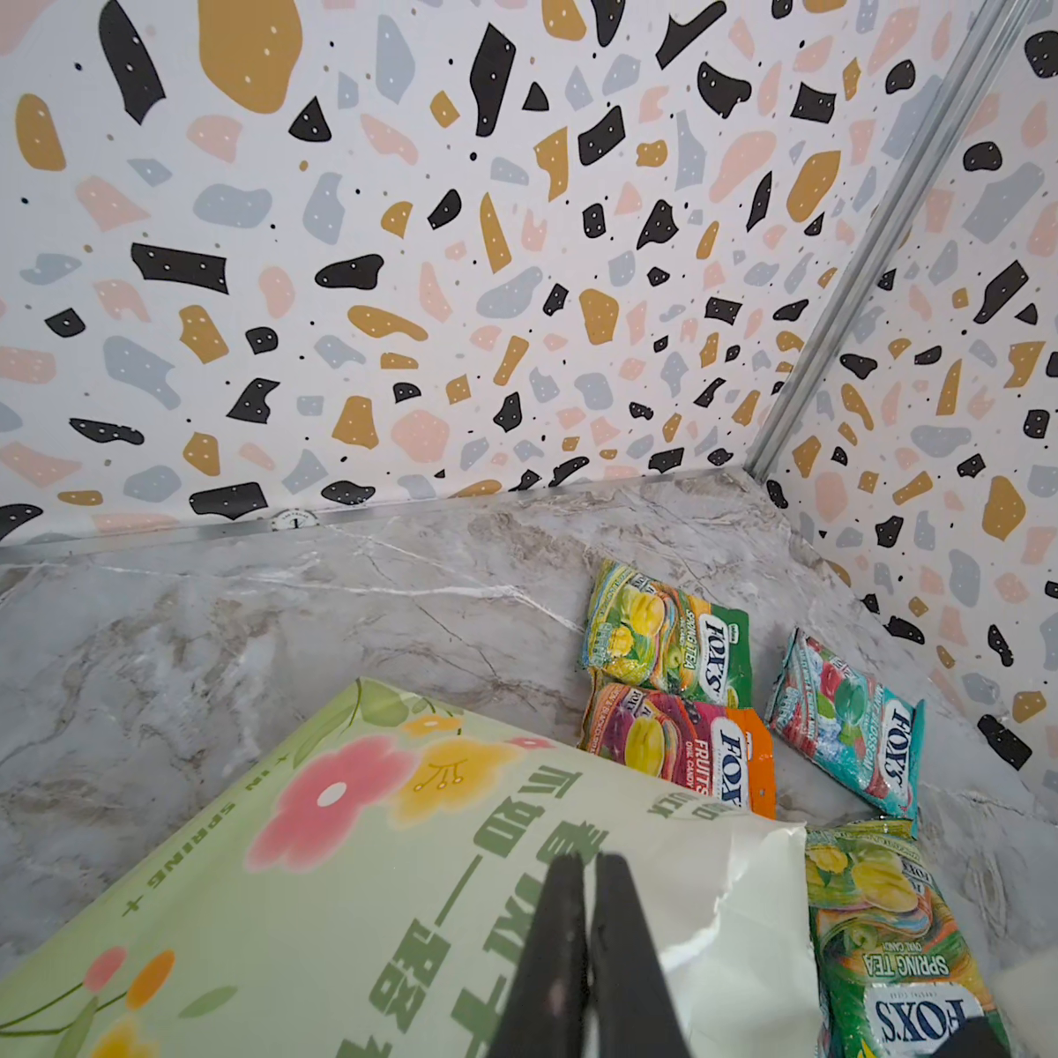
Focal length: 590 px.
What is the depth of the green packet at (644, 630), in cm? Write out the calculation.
True size ≈ 16.5 cm
Endpoints: (588, 612), (750, 664)
Size in the image = √((750 − 588)² + (664 − 612)²) = 170 px
Depth = focal length × true size ÷ size in the image = 590 × 16.5 ÷ 170 = 57.3 cm
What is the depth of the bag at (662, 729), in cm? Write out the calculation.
True size ≈ 15.9 cm
Endpoints: (590, 705), (774, 768)
Size in the image = √((774 − 590)² + (768 − 705)²) = 194 px
Depth = focal length × true size ÷ size in the image = 590 × 15.9 ÷ 194 = 48.4 cm
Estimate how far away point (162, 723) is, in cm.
38.5
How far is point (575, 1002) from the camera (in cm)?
6.7
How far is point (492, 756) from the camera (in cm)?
22.7
